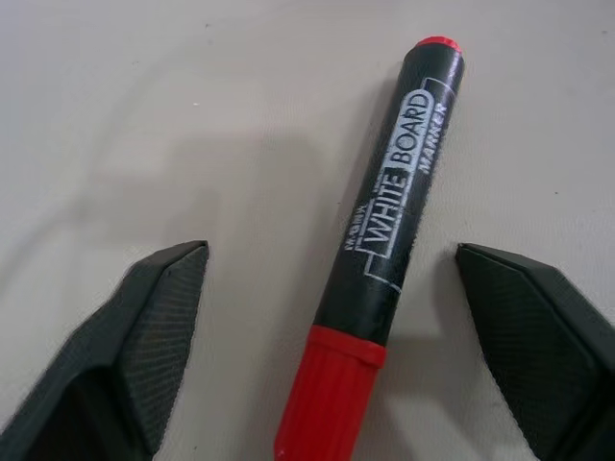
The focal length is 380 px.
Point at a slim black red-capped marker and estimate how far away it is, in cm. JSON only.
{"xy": [344, 354], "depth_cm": 8.0}
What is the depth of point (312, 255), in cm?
10.5
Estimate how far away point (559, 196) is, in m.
0.10
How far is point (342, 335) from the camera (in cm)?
8.2
